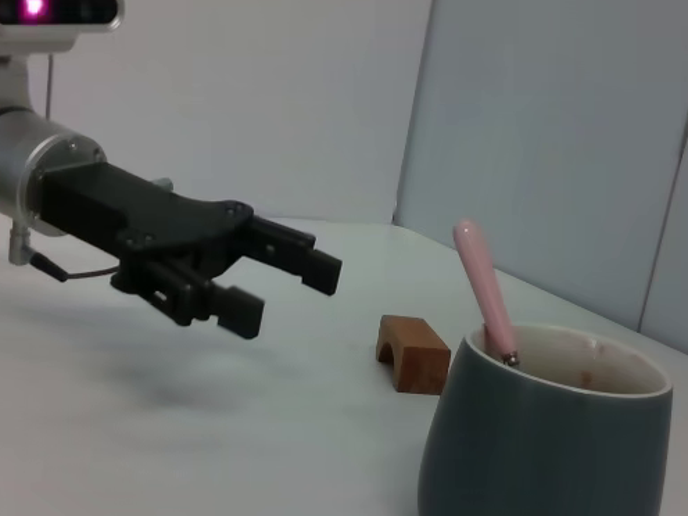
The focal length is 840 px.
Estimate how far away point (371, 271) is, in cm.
78.0
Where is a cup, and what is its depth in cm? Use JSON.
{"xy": [545, 482], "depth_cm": 28.4}
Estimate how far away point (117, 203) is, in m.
0.416
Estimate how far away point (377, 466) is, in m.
0.396
